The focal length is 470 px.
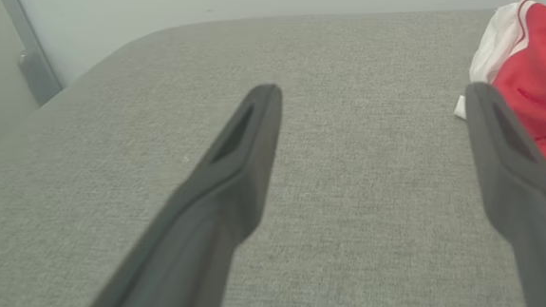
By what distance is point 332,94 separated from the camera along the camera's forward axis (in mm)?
358

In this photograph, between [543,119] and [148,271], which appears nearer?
[148,271]

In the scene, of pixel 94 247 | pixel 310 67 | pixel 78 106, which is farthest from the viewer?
pixel 78 106

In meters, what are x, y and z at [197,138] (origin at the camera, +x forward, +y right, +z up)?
(0.357, -0.053, 0.012)

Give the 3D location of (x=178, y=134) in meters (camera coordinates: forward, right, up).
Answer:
(0.368, -0.067, 0.015)

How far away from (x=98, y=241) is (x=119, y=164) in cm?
6.7

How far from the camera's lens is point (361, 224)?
0.260m

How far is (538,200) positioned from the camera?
2.69 inches

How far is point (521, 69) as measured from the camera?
0.766ft

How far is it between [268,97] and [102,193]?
10.45 inches

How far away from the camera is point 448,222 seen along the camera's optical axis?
244mm

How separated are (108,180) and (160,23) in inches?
21.06

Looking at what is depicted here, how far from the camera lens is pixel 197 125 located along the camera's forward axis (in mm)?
369

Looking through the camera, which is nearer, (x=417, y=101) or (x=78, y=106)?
(x=417, y=101)

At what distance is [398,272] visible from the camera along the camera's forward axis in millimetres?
233

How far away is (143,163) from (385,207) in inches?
6.89

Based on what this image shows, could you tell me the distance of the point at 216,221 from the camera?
3.14 inches

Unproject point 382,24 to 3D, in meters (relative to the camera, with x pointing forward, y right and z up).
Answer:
(0.452, 0.106, 0.129)

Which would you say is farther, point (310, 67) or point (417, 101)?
point (310, 67)

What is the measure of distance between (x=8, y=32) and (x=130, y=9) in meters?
0.211

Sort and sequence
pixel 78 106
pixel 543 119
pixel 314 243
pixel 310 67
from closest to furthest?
1. pixel 543 119
2. pixel 314 243
3. pixel 310 67
4. pixel 78 106

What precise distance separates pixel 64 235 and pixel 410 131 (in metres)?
0.217

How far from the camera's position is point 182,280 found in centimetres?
7.2
